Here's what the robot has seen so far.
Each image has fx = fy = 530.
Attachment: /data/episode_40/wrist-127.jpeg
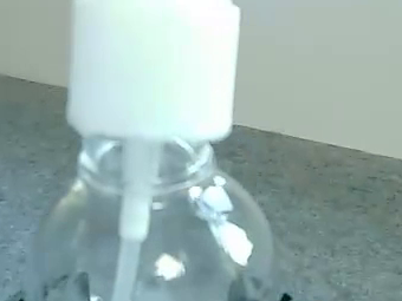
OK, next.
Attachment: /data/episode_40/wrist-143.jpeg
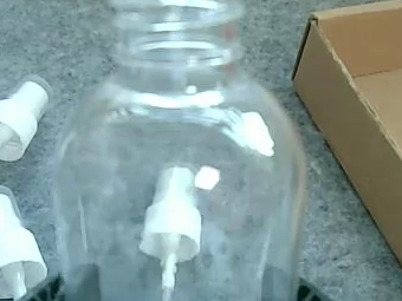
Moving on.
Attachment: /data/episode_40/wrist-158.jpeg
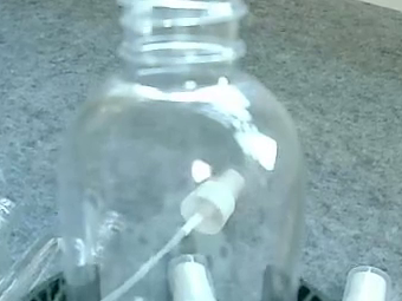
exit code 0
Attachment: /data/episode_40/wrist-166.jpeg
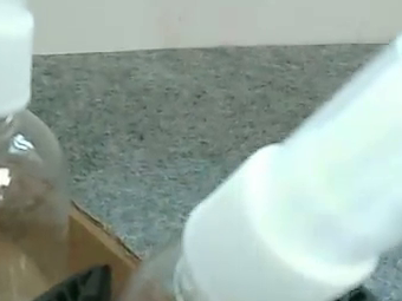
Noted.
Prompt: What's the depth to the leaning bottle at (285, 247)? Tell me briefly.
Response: It's 67 mm away.

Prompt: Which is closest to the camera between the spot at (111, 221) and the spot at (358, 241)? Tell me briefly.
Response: The spot at (358, 241) is closer.

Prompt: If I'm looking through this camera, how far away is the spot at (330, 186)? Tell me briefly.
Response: It's roughly 64 mm from the lens.

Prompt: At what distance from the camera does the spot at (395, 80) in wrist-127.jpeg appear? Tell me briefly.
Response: Around 438 mm.

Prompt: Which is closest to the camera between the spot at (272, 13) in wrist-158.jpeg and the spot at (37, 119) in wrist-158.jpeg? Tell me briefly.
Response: Closer: the spot at (37, 119) in wrist-158.jpeg

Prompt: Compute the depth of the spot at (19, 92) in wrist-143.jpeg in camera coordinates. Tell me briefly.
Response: Roughly 239 mm from the viewpoint.

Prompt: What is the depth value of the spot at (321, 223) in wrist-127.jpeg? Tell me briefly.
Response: Its depth is about 375 mm.

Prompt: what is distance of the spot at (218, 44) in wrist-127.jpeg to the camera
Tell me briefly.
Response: Somewhere near 84 mm.

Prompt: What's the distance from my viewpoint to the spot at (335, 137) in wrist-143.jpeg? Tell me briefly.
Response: Estimated at 245 mm.

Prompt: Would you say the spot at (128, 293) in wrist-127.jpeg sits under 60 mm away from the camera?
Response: No.

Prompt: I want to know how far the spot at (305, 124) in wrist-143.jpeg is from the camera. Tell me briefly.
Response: 262 mm from the camera.

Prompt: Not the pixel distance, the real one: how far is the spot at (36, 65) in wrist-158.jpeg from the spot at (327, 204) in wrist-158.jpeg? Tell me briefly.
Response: My estimate is 206 mm.

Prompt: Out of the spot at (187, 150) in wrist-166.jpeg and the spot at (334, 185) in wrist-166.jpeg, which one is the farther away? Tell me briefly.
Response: The spot at (187, 150) in wrist-166.jpeg is the more distant one.

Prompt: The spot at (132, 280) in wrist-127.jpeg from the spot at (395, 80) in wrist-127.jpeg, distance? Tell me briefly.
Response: That's roughly 390 mm.

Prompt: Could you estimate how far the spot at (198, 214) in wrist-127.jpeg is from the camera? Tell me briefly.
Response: 95 mm.

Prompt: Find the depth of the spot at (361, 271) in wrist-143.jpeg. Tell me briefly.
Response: Its depth is about 212 mm.

